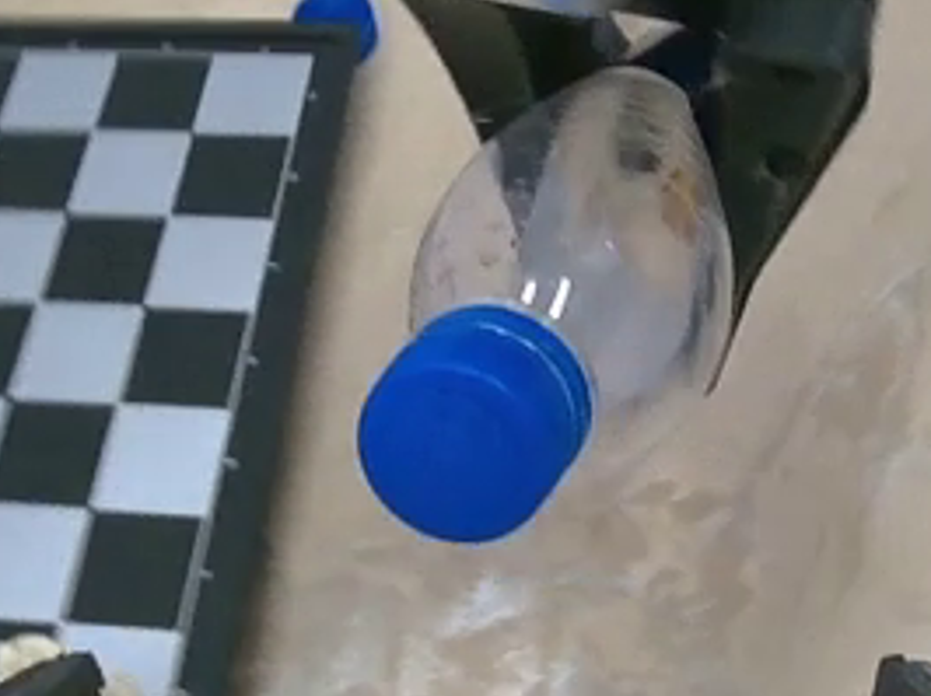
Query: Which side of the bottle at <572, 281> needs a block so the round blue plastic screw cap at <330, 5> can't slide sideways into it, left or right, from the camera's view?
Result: left
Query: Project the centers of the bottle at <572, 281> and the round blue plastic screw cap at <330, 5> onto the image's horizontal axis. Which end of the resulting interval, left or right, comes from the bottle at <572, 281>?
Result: right
